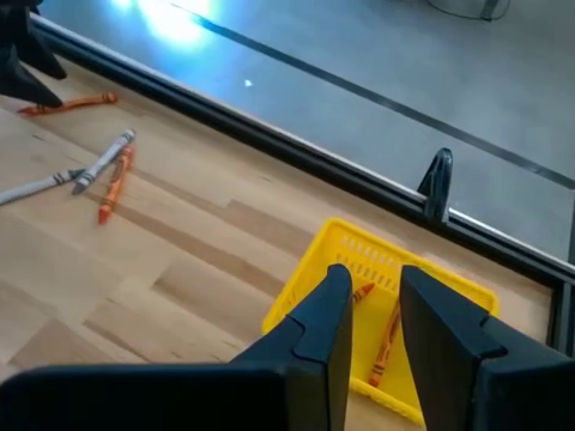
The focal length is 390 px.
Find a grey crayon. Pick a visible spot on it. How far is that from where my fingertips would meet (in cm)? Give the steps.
Where the fingertips would meet: at (381, 281), depth ≈ 10.9 cm
Grey crayon: at (85, 180), depth ≈ 36.3 cm
Ahead = object depth - fingertip depth = 36.3 - 10.9 = 25.4 cm
Right of the fingertips ≈ -25.4 cm
Down from the fingertips ≈ -5.1 cm
Distance = √(ahead² + right² + down²) = √(25.4² + (-25.4)² + (-5.1)²) = 36.3 cm
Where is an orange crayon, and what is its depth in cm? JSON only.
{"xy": [127, 151], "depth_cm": 39.4}
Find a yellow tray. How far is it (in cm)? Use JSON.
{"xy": [345, 246], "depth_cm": 33.3}
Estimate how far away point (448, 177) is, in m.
0.394
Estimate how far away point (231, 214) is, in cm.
37.5
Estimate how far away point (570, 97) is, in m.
2.278
